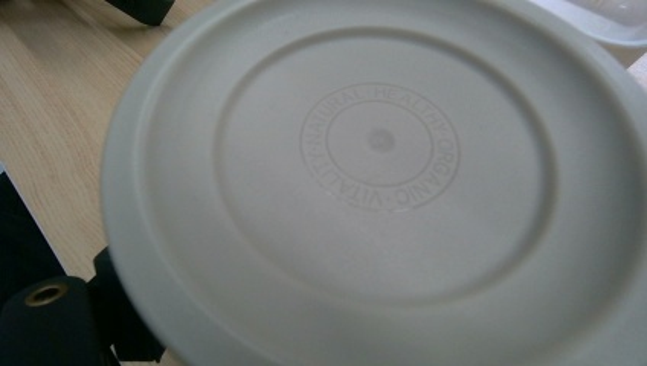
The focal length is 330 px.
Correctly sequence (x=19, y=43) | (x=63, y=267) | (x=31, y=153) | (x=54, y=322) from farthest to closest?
(x=19, y=43) → (x=31, y=153) → (x=63, y=267) → (x=54, y=322)

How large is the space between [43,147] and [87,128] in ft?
0.07

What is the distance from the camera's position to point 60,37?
0.680 ft

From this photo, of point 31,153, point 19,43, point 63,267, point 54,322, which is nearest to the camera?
point 54,322

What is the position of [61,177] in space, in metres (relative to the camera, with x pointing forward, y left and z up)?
(0.157, 0.124, 0.002)

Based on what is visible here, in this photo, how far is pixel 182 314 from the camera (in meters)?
0.06

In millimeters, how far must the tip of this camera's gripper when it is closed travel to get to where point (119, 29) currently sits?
201

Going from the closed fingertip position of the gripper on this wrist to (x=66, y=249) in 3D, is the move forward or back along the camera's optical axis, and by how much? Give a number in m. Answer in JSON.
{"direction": "forward", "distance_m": 0.027}

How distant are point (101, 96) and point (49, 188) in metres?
0.06

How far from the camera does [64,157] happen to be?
162 millimetres

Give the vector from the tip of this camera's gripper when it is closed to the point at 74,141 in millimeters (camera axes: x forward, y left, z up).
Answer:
(55, 136, 28)

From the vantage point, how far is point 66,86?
186 millimetres

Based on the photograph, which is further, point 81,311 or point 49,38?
point 49,38

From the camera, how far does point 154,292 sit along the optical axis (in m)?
0.07

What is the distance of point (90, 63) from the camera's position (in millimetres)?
196

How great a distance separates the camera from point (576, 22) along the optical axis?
8.53 inches

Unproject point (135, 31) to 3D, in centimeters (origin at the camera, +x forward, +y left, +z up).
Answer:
(21.1, 12.0, 9.7)

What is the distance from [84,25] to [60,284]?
0.721ft

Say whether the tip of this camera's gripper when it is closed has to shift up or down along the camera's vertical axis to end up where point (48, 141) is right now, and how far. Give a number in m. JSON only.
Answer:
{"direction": "up", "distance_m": 0.028}

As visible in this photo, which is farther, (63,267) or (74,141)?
(74,141)

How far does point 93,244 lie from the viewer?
140mm

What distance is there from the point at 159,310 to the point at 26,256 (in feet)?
0.40

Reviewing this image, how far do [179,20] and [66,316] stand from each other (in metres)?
0.21

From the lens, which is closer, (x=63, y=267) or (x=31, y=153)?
(x=63, y=267)

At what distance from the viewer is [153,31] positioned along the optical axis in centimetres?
21.1

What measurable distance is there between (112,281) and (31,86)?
18.6cm

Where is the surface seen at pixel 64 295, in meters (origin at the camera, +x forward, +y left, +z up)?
(0.060, 0.047, -0.021)
